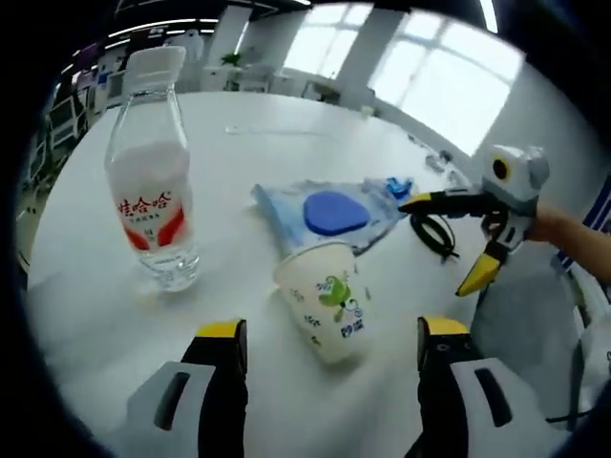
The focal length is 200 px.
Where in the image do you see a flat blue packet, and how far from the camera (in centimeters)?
(329, 212), 27.0 centimeters

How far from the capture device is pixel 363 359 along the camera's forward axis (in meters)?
0.157

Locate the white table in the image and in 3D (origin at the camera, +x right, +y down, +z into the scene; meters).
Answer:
[286, 134], at (-0.097, -0.255, 0.462)

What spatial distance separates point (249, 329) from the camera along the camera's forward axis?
0.473 ft

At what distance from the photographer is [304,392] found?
12.1 centimetres

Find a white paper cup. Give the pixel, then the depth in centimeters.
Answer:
(325, 301), 13.0 centimeters

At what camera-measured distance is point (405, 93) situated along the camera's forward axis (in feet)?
6.507

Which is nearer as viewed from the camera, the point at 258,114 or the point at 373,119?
the point at 258,114

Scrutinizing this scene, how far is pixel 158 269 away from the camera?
108mm

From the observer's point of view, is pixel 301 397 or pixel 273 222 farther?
pixel 273 222

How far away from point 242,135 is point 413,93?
2540 mm

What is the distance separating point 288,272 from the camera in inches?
5.56

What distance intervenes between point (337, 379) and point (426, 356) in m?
0.099

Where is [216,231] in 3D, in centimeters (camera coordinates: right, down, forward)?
(-11.8, -0.3, 19.7)

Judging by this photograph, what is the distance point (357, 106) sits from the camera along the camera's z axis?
53.05 inches

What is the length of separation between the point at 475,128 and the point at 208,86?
3482 mm

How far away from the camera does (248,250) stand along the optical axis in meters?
0.197

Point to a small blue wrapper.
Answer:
(396,184)

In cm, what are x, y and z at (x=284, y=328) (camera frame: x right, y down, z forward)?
(-3.4, 8.0, 15.6)

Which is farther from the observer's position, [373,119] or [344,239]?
[373,119]

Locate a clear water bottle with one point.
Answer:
[153, 191]

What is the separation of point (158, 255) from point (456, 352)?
0.174 m
